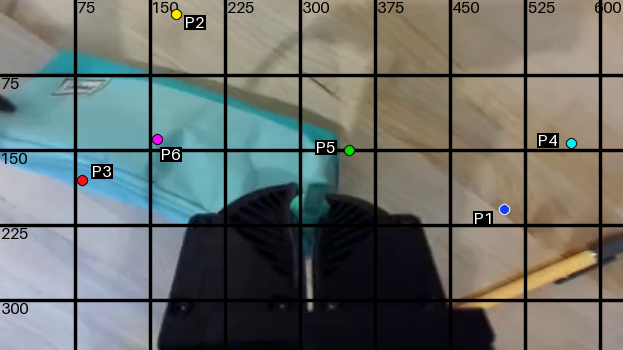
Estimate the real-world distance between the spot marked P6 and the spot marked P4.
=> about 26.8 cm
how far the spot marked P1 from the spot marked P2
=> about 27.1 cm
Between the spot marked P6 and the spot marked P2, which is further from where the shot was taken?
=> the spot marked P2
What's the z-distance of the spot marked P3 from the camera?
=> about 21.8 cm
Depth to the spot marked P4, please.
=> about 27.2 cm
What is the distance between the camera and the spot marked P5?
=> about 28.7 cm
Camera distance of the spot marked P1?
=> about 29.1 cm
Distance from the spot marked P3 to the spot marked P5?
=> about 17.1 cm
